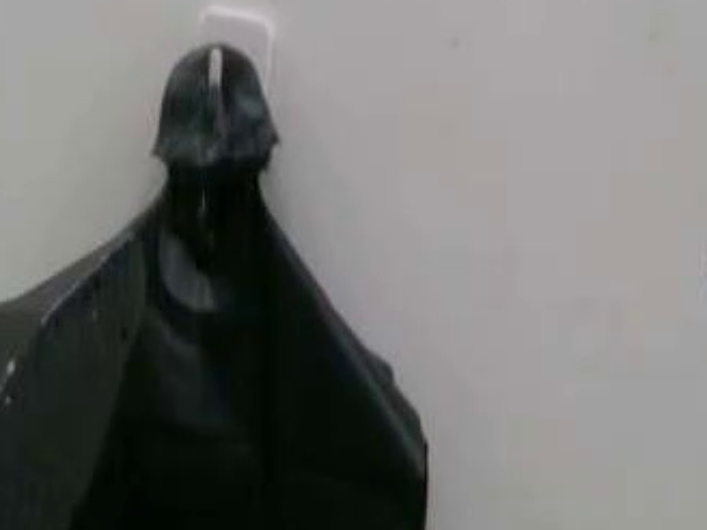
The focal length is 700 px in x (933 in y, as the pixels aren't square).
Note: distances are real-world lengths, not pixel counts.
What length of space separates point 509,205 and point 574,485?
13.9 cm

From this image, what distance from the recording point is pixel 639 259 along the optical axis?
440 millimetres

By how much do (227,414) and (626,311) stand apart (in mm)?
252

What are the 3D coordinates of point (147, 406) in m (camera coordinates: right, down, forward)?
(-0.125, 0.064, 0.428)

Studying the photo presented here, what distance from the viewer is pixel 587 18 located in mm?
442

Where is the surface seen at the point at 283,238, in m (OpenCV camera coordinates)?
(-0.043, -0.012, 0.429)

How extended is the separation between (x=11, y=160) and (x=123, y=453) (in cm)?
17.2

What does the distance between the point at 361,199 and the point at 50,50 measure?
0.22 m

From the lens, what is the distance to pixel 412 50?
17.79 inches

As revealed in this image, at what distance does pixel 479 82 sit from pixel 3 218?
0.33 m

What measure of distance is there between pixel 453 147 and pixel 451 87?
0.03 m

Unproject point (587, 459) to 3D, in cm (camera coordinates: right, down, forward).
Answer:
(14.8, 9.2, 44.3)

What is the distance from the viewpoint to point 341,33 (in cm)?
45.6

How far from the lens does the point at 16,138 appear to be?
474mm

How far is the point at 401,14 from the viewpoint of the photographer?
17.81 inches

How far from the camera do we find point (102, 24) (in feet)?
1.54

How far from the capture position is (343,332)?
42.4 centimetres

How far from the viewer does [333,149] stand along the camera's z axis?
0.46 metres
